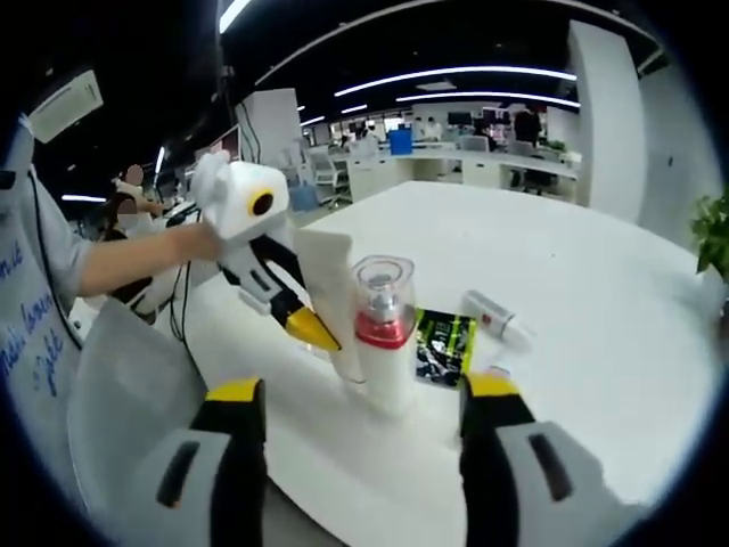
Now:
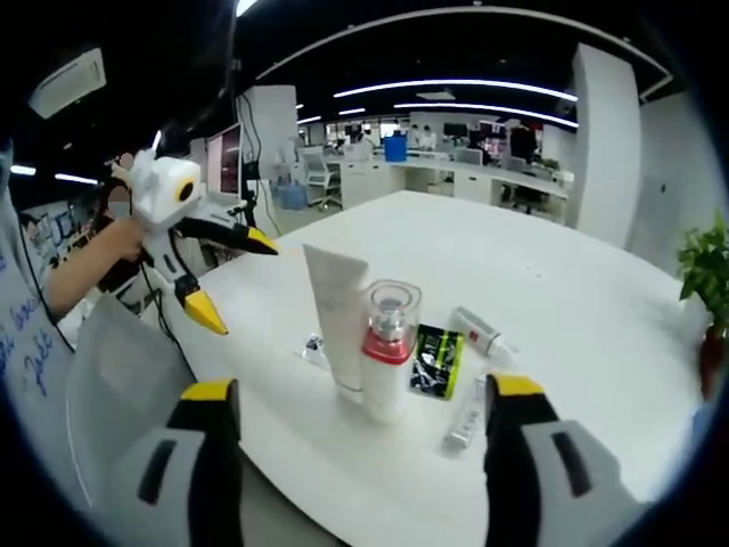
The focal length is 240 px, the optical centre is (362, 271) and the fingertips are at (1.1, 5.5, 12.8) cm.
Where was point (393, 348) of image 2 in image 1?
[388, 330]
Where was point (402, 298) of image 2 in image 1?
[393, 272]
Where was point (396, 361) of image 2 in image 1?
[393, 345]
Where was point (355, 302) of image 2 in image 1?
[346, 283]
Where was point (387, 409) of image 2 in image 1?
[390, 400]
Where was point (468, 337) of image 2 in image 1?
[481, 321]
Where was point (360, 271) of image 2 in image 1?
[345, 248]
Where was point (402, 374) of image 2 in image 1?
[404, 361]
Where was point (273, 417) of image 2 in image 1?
[279, 417]
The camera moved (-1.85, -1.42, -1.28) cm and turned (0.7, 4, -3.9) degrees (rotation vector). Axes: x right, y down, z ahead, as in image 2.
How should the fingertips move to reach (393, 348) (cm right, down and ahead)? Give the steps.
In image 1: (388, 330)
Lens distortion: small
Without the rotation = (388, 330) rotated by (-0.7, -4, 3.9) degrees = (367, 334)
Shift in x = 367 − 393 = -26 px
Pixels from centre = 367 − 362 = 5 px
Depth = (focal length × move right − pixels from centre × move ahead) / shift = (240 × (-1.85) − 5 × (-1.28)) / (-26) = (-444 − (-6.4)) / (-26) = -437.6 / (-26) = 16.8 cm
Right of the camera ≈ 2.2 cm
Down from the camera ≈ 5.6 cm
From the fingertips = (right, down, depth) − fingertips = (2.2, 5.6, 16.8) − (1.1, 5.5, 12.8) = (1.1, 0.1, 4.0) cm
Between the fingers? no
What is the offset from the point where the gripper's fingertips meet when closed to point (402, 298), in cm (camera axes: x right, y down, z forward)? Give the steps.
In image 1: (393, 272)
Lens distortion: small
Without the rotation = (393, 272) rotated by (-0.7, -4, 3.9) degrees = (376, 276)
Shift in x = 376 − 402 = -26 px
Pixels from centre = 376 − 362 = 14 px
Depth = (focal length × move right − pixels from centre × move ahead) / shift = (240 × (-1.85) − 14 × (-1.28)) / (-26) = (-444 − (-17.92)) / (-26) = -426.08 / (-26) = 16.4 cm
Right of the camera = (x − centre x) × depth / focal length = (402 − 362) × 16.4 / 240 = 2.7 cm
Down from the camera = (y − centre y) × depth / focal length = (298 − 271) × 16.4 / 240 = 1.8 cm
From the fingertips = (right, down, depth) − fingertips = (2.7, 1.8, 16.4) − (1.1, 5.5, 12.8) = (1.6, -3.7, 3.6) cm
Between the fingers? no
